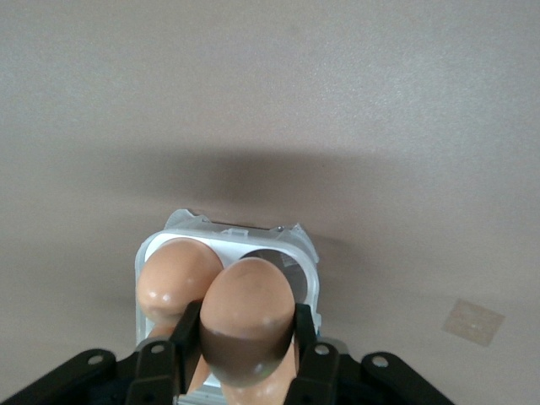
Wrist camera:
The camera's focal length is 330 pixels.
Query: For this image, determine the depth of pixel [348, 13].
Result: Roughly 7 in from the viewpoint.
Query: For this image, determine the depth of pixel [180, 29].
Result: Roughly 7 in from the viewpoint.
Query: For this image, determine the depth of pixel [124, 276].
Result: Roughly 9 in from the viewpoint.
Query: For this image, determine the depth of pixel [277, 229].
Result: Roughly 8 in from the viewpoint.
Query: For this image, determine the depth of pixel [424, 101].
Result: Roughly 7 in from the viewpoint.
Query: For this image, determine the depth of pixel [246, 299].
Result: Roughly 5 in from the viewpoint.
